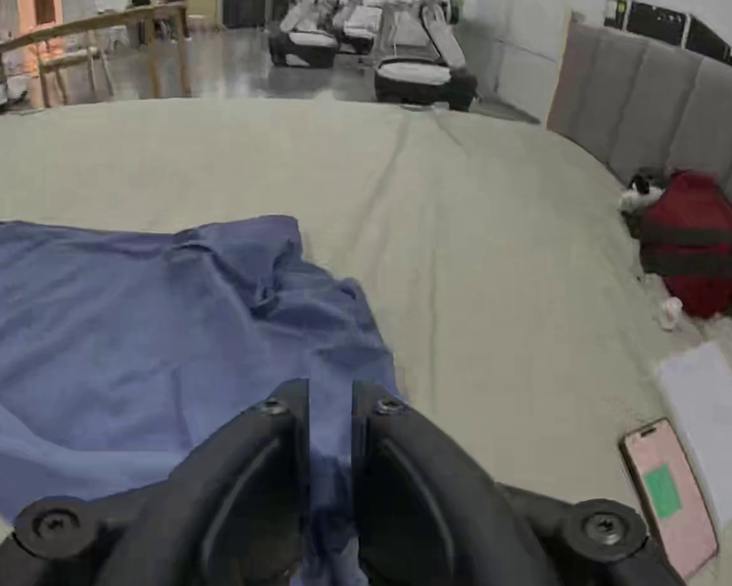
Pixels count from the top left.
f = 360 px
1. How far off is the spot at pixel [461, 410] from the spot at pixel [378, 280]?
A) 6.5 inches B) 3.3 inches
A
2. i need the depth for the spot at pixel [543, 62]
A) 117.8 inches B) 83.4 inches
B
3. Distance between the spot at pixel [317, 48] and the spot at pixel [528, 157] please
A) 64.9 inches B) 121.2 inches
B
4. What is the Euclidean distance between the spot at pixel [543, 62] and the spot at pixel [316, 203]?
A) 105.0 inches B) 64.8 inches
A
